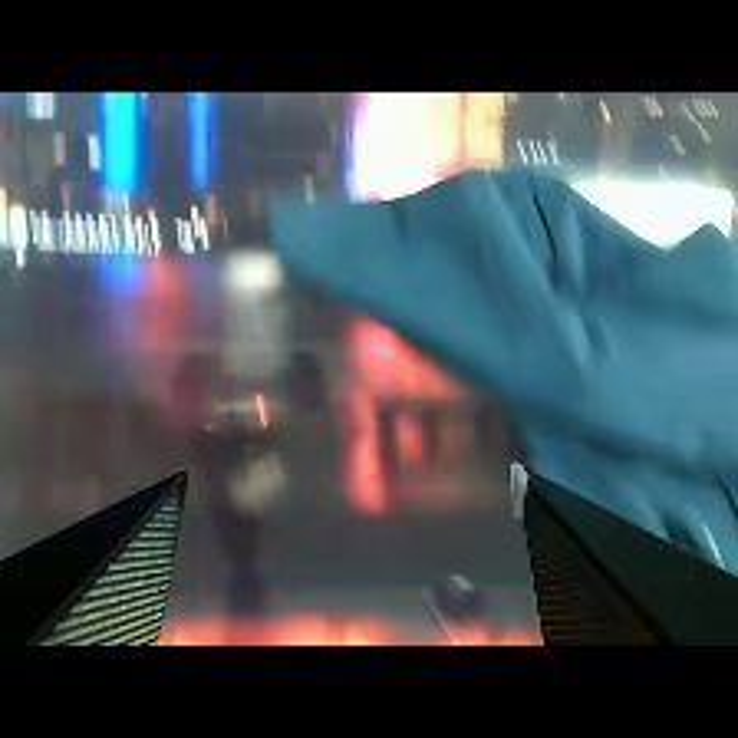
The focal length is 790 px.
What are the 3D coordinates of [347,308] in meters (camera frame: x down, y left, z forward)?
(-0.035, -0.002, 0.379)

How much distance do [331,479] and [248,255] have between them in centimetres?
11.5

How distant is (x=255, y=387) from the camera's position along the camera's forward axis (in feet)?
1.24

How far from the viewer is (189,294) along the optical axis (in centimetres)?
37.1

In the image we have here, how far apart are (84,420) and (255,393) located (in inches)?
3.18

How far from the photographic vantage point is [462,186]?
0.38 metres

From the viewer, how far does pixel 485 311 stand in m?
0.39

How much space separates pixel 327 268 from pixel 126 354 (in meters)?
0.10

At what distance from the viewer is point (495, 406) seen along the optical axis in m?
0.39

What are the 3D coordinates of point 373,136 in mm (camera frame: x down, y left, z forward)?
(-116, -14, 375)

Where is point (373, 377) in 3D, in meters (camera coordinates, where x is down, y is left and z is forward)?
(-0.002, -0.014, 0.383)

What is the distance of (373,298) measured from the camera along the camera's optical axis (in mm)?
380

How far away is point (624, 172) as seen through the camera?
390 millimetres

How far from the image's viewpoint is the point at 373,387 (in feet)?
1.26

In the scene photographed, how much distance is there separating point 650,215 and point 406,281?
5.01 inches

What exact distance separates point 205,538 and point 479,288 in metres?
0.18

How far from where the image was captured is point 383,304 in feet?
1.25

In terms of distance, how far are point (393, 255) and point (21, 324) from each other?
0.18 metres
